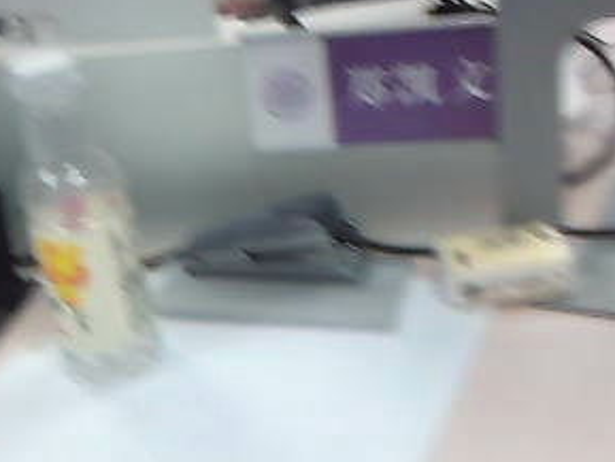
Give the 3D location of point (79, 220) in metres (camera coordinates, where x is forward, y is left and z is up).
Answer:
(0.571, 0.136, 0.006)

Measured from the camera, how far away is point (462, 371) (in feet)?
1.93

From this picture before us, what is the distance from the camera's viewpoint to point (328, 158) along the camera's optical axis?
70.9 centimetres

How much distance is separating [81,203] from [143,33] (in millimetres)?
301

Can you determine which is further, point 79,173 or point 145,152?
point 145,152

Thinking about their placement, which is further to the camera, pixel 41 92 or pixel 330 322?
pixel 330 322

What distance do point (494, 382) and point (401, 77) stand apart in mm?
220

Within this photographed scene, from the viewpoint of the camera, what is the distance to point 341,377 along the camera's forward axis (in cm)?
59.1

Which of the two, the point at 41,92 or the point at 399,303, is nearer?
the point at 41,92

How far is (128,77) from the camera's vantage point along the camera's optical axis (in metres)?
0.71

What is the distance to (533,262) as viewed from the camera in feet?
2.10

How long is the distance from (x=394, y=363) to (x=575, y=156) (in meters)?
0.33

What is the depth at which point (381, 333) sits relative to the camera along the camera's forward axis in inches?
24.90

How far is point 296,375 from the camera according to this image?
598 mm

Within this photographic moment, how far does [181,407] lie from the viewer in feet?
1.90

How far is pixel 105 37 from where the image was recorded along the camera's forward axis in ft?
2.75

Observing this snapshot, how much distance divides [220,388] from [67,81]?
0.21 metres

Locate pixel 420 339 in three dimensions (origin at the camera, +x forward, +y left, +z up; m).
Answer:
(0.623, -0.071, -0.069)

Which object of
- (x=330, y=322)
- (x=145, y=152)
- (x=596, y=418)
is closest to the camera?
(x=596, y=418)

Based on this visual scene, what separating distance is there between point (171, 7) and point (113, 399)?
14.45 inches

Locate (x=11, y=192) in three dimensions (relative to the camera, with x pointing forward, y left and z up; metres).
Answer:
(0.769, 0.240, 0.031)

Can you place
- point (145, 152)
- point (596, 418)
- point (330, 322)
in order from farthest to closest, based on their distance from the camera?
point (145, 152)
point (330, 322)
point (596, 418)
